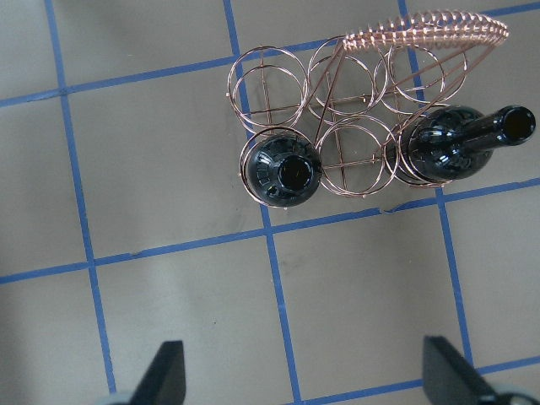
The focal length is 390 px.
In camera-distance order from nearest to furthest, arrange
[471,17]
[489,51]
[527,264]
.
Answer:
[471,17], [489,51], [527,264]

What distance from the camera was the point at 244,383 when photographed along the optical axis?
0.530 m

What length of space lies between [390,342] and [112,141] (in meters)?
0.464

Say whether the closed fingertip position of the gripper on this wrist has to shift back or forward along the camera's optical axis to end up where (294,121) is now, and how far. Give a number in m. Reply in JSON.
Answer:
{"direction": "forward", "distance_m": 0.321}

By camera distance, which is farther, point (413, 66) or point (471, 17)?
point (413, 66)

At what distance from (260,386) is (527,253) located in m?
0.405

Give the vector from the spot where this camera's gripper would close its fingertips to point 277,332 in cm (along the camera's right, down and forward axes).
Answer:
(-0.5, 11.7, 37.0)

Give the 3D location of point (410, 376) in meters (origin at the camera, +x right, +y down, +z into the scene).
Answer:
(0.187, 0.236, 0.529)

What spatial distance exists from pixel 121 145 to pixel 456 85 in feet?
1.520

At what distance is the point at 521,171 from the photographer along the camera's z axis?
53.3 cm

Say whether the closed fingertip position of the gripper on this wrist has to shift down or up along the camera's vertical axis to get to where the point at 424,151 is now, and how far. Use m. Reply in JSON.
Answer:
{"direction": "up", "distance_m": 0.107}

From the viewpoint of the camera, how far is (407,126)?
42.1cm

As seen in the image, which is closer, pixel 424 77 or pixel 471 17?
pixel 471 17

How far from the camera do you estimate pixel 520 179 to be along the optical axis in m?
0.533

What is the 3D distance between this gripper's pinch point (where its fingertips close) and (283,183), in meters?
0.138

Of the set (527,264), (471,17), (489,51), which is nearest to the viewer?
(471,17)

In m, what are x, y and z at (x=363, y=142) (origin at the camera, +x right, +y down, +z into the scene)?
(0.124, -0.082, 0.533)

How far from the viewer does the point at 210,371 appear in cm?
53.0

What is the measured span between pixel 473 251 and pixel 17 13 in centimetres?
70.5

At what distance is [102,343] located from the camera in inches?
20.90

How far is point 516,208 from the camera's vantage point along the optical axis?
532 mm

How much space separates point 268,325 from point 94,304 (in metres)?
0.237

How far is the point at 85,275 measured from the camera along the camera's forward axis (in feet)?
1.745

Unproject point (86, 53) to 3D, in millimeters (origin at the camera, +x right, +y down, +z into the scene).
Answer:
(-253, -204, 535)

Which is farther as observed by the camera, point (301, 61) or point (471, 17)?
point (301, 61)

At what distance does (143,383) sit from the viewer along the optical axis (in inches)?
4.48

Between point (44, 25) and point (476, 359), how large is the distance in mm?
745
